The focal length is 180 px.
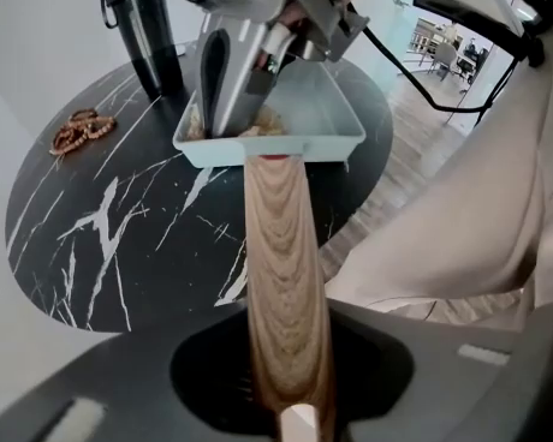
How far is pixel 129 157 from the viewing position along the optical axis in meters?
0.17

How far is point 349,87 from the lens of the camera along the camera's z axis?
242mm

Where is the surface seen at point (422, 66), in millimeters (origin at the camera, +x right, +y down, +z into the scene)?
(2694, -2826, 2057)

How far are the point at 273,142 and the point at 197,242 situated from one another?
92 millimetres

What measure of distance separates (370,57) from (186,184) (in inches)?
78.43

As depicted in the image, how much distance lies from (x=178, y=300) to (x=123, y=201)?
11.1 cm

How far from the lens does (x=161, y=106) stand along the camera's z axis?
0.705ft

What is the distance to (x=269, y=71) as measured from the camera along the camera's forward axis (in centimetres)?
9.8

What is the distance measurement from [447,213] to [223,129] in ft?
0.77

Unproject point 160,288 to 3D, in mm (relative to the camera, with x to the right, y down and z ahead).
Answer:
(-82, 49, 114)

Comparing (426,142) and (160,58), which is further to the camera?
(426,142)

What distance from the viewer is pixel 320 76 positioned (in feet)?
0.66

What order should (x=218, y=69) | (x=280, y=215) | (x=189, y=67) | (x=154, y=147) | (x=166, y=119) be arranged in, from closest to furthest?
1. (x=280, y=215)
2. (x=218, y=69)
3. (x=154, y=147)
4. (x=166, y=119)
5. (x=189, y=67)

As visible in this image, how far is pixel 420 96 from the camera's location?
1701mm

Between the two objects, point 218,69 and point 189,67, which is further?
point 189,67

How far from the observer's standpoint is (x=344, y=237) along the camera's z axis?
0.92 m

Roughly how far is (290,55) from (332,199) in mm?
143

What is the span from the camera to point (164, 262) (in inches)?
4.80

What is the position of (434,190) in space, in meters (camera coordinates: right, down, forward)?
(0.189, -0.034, 0.171)

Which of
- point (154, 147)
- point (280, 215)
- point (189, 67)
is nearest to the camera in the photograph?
point (280, 215)

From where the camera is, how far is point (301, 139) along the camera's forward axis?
12.3cm

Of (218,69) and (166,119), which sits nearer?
(218,69)

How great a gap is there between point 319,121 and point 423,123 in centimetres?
214.7
